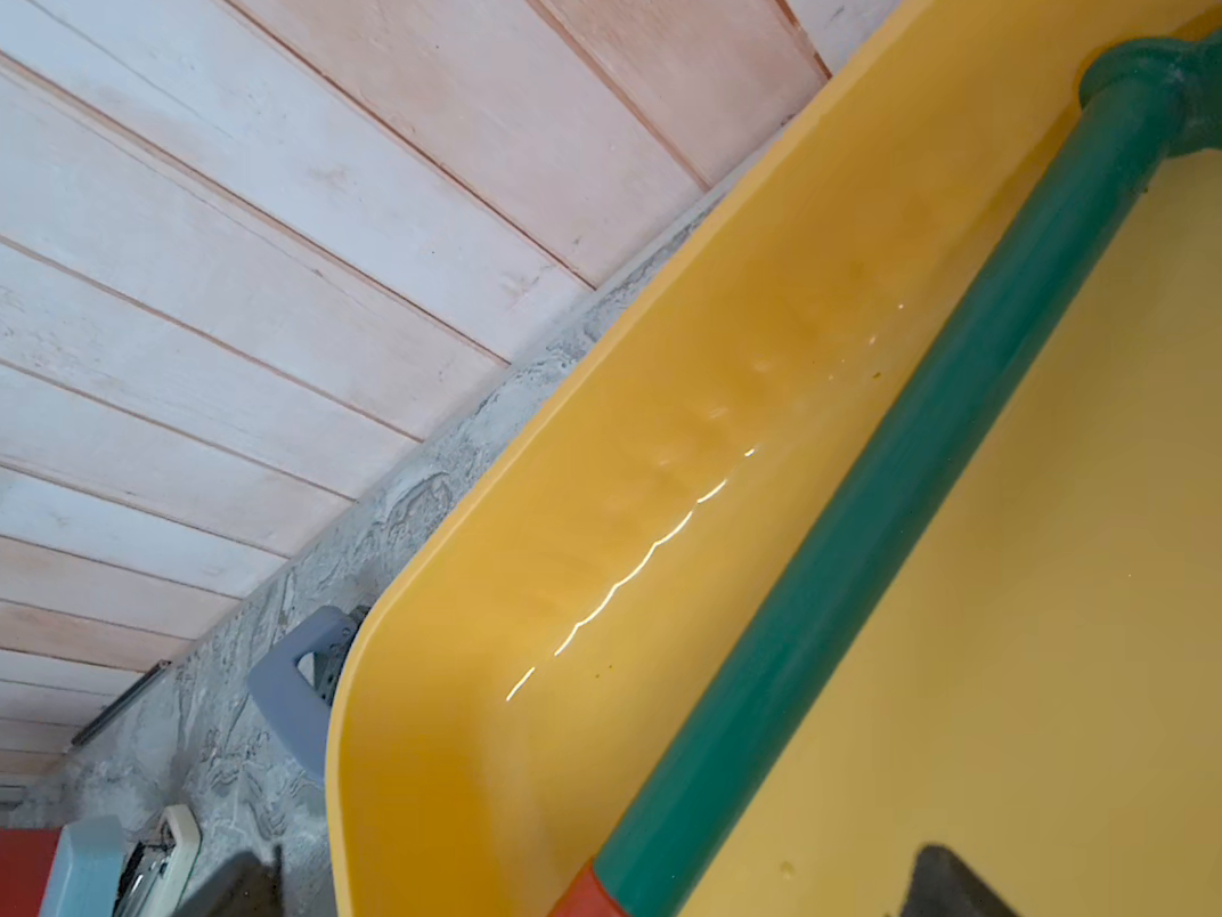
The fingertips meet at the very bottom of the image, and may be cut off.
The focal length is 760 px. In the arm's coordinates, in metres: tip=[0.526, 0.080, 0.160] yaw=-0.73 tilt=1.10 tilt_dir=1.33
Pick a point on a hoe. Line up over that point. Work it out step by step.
Hoe: pixel (845, 546)
Where the gripper would land: (982, 878)
Error right in the image: about -0.001 m
Error up in the image: about 0.066 m
Image right, in the arm's axes = (cos(yaw), sin(yaw)) = (cos(-0.73), sin(-0.73)) = (0.745, -0.667)
Image up, in the arm's axes = (-sin(yaw), cos(yaw)) = (0.667, 0.745)
Move = error right * image right + error up * image up = -0.001 * (0.745, -0.667) + 0.066 * (0.667, 0.745) = (0.043, 0.050) m
Goal = tip + move = (0.526, 0.080) + (0.043, 0.050) = (0.569, 0.130) m
Length of the move = sqrt(0.043^2 + 0.050^2) = 0.066 m
Lined up already (within 0.02 m)? 0.066 >= 0.02, so no
